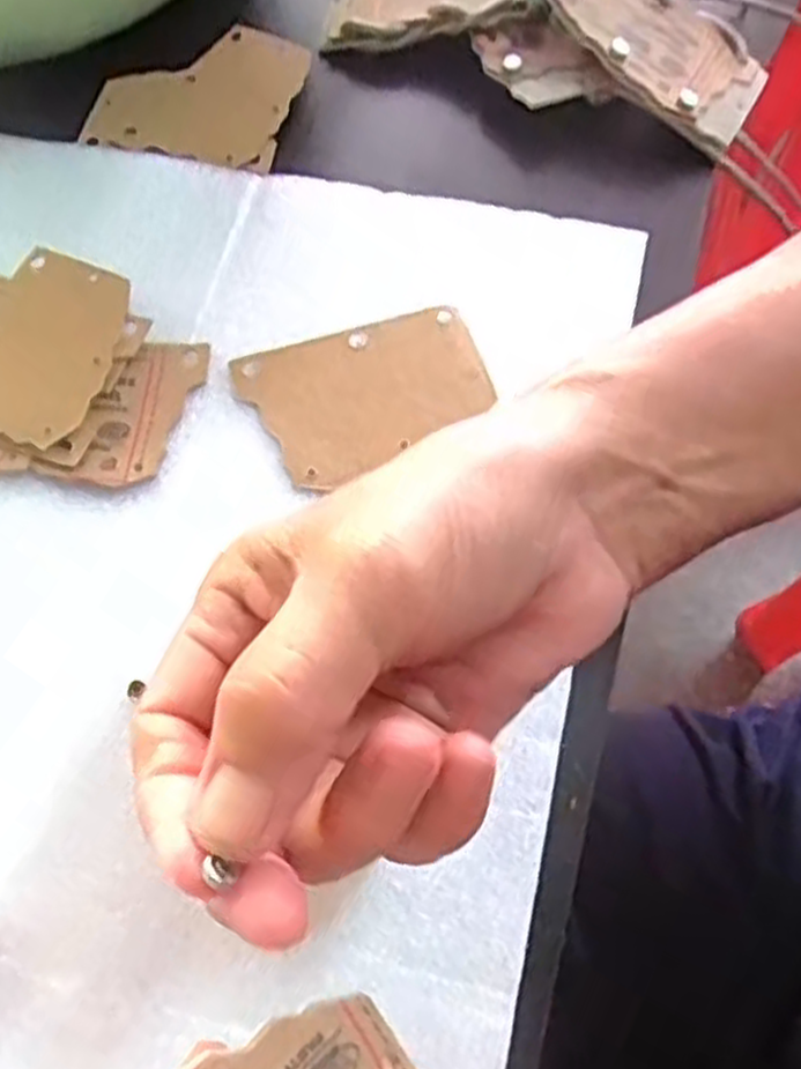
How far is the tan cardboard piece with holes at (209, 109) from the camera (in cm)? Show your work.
Endpoints: (105, 84), (288, 115)
Physical size ≈ 7.5 cm
Size in pixels = √((288 - 105)² + (115 - 84)²) = 186 px
Focal length ≈ 920 px
Distance = focal length × physical size / size in pixels = 920 × 7.5 / 186 = 37.1 cm
